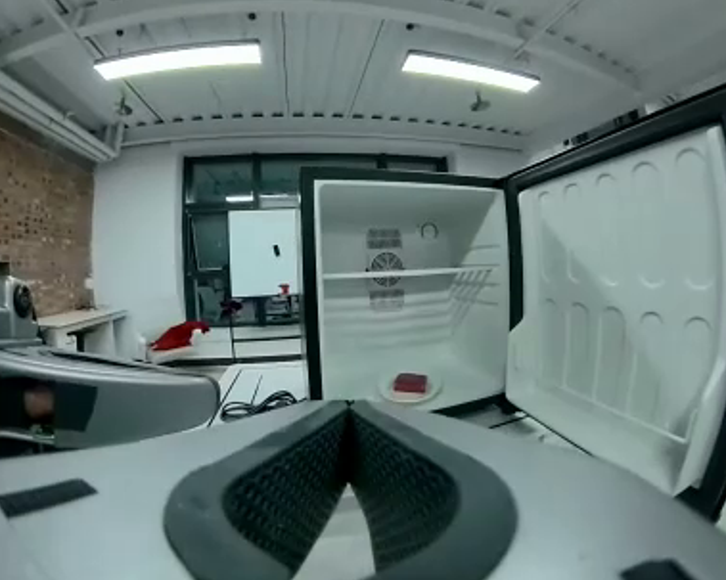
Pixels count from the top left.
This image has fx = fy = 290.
<question>depth of the plate at (410, 389)
A: 2.52 meters
B: 1.21 meters
C: 0.58 meters
D: 0.28 meters</question>
<answer>C: 0.58 meters</answer>
<question>distance camera pixel (596, 113)
A: 0.33 meters
B: 1.36 meters
C: 0.67 meters
D: 2.76 meters</question>
<answer>D: 2.76 meters</answer>
<question>What's farther from the viewpoint: pixel (190, 146) or pixel (468, 77)?
A: pixel (190, 146)
B: pixel (468, 77)</question>
<answer>A: pixel (190, 146)</answer>
<question>What's the depth of pixel (552, 186) in this frame?
A: 0.15 meters
B: 0.25 meters
C: 0.41 meters
D: 0.09 meters</question>
<answer>C: 0.41 meters</answer>
<question>What's the range from the camera to pixel (257, 255)?
A: 1.53 meters
B: 0.85 meters
C: 4.90 meters
D: 2.74 meters</question>
<answer>D: 2.74 meters</answer>
<question>How far back from the lens is pixel (506, 291)?
A: 0.36 meters
B: 0.55 meters
C: 0.23 meters
D: 0.15 meters</question>
<answer>B: 0.55 meters</answer>
<question>Estimate how far from the lens pixel (204, 291) is.
A: 1.79 meters
B: 3.29 meters</question>
<answer>B: 3.29 meters</answer>
